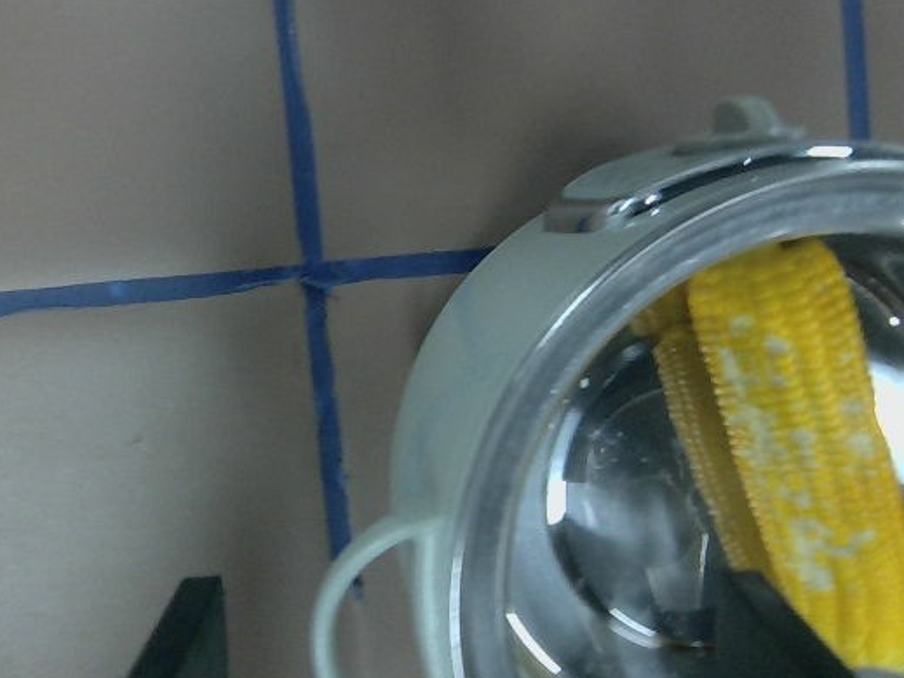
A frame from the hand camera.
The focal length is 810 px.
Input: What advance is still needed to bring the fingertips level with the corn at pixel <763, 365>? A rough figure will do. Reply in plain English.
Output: About 10 cm.
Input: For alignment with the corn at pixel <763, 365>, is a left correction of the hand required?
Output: no
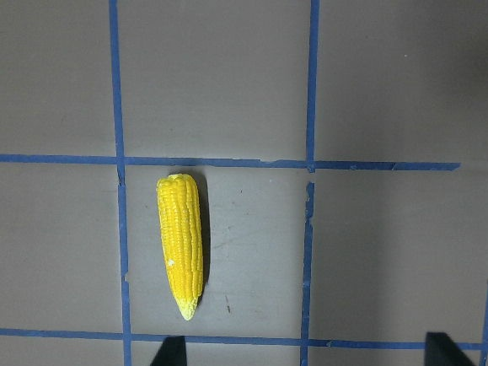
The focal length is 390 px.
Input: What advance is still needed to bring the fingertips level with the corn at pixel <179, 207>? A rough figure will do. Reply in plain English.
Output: About 30 cm.
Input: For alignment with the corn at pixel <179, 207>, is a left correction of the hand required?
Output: yes
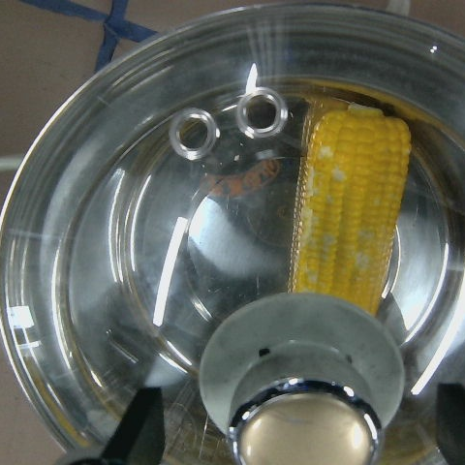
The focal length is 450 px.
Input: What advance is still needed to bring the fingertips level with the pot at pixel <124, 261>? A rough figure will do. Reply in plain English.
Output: About 10 cm.
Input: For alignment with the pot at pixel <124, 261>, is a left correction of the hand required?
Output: yes
